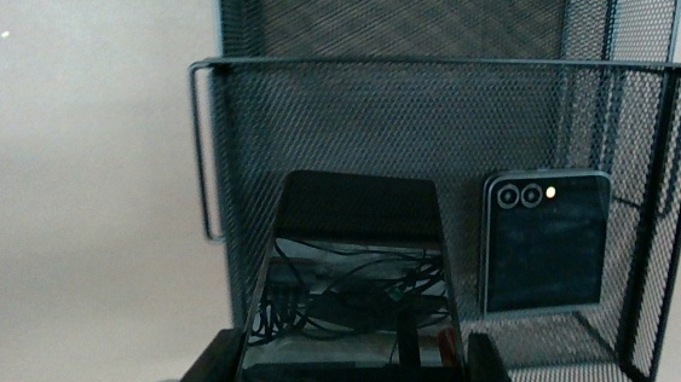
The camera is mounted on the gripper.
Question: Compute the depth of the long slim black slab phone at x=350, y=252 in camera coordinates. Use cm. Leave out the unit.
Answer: 18.6

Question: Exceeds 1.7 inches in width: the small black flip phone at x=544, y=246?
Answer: yes

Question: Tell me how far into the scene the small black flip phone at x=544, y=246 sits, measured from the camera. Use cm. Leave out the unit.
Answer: 29.0

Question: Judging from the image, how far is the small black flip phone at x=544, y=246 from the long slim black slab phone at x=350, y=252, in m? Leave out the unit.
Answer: 0.154

